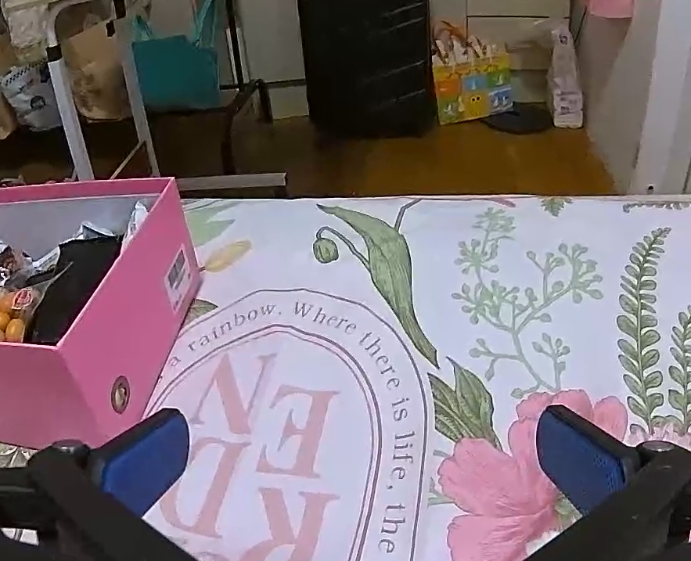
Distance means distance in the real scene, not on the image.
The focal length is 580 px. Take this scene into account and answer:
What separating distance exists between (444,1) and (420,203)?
130.1 centimetres

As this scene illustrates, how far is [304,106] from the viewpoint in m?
1.838

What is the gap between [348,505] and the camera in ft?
1.081

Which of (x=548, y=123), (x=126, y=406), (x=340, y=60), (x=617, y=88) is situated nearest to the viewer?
(x=126, y=406)

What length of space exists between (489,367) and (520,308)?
6.9 centimetres

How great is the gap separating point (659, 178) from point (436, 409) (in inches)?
47.00

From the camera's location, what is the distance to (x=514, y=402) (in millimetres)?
377

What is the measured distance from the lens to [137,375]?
0.396 m

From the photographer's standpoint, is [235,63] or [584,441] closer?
[584,441]

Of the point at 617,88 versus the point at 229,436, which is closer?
the point at 229,436

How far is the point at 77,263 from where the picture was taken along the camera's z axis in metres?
0.431

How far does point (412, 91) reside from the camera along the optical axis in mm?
1608

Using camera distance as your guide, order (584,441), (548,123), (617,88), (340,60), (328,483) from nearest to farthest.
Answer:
(584,441) → (328,483) → (617,88) → (340,60) → (548,123)

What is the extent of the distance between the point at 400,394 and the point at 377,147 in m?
1.359

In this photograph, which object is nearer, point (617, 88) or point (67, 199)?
point (67, 199)

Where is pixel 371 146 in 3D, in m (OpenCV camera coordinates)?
(0.074, -0.389, 1.672)

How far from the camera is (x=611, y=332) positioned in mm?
412

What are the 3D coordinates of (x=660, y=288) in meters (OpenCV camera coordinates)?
(0.266, 0.006, 0.443)

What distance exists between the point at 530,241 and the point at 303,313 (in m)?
0.218

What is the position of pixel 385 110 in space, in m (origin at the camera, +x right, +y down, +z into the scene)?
(0.114, -0.491, 1.641)

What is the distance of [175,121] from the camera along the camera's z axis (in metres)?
1.623

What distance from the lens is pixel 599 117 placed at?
1529mm

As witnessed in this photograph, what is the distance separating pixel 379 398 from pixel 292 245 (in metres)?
0.203
